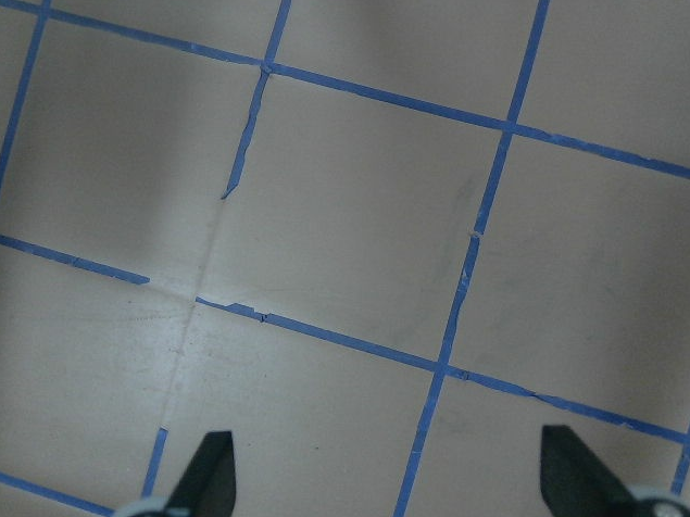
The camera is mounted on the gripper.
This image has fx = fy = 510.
- Along the viewing direction, how far away is the point at [538, 458]? Say it as you would aloud.
- forty-eight centimetres
- What distance separates the point at [362, 455] from the camera? Say it as you would aloud.
- forty-nine centimetres
- Let me know the depth of the point at [37, 420]. Say it as you would aloud.
- fifty-two centimetres
- Guess how far the point at [72, 236] is from the lens. Say it as you would aloud.
- fifty-two centimetres
